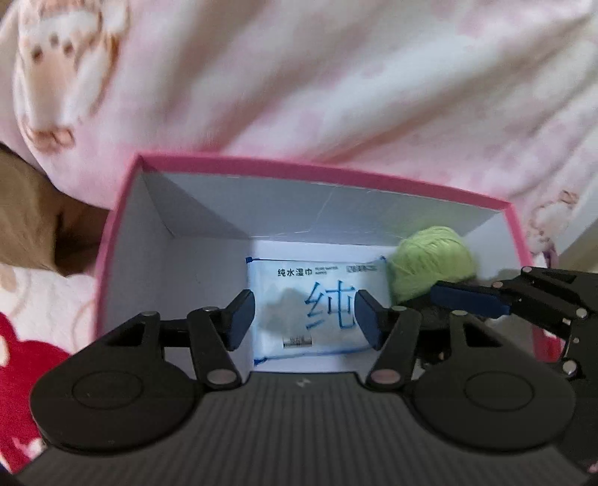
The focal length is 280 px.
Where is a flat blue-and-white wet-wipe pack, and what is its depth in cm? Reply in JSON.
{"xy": [318, 310], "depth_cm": 20.9}
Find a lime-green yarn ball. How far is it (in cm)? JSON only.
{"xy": [430, 262], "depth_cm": 19.2}
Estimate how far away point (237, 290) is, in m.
0.216
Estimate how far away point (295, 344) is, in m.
0.197
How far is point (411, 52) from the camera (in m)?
0.133
